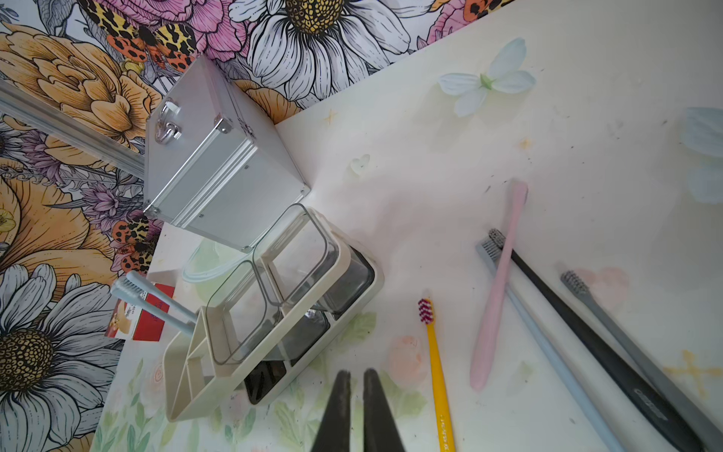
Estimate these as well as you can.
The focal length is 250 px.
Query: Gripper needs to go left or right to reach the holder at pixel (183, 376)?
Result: Left.
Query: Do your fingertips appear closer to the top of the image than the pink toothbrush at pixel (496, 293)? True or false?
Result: False.
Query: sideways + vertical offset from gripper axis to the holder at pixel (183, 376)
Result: Left by 172 millimetres; down by 141 millimetres.
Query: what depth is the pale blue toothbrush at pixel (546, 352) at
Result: ~209 millimetres.
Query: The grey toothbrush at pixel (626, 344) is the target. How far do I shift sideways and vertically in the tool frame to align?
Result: Right by 201 millimetres; down by 63 millimetres.
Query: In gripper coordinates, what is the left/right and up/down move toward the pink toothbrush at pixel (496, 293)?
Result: Right by 131 millimetres; down by 63 millimetres.
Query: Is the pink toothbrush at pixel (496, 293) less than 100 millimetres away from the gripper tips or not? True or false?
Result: False.
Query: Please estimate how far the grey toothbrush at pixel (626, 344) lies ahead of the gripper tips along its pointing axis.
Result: ~74 millimetres.
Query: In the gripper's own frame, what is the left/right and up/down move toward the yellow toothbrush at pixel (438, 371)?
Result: Right by 78 millimetres; down by 127 millimetres.
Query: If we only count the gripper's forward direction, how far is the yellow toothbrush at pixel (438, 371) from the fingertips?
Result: ~99 millimetres.
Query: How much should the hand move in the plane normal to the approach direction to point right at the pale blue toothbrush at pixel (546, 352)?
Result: Right by 158 millimetres; down by 86 millimetres.
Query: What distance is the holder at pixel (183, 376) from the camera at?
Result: ~252 millimetres.
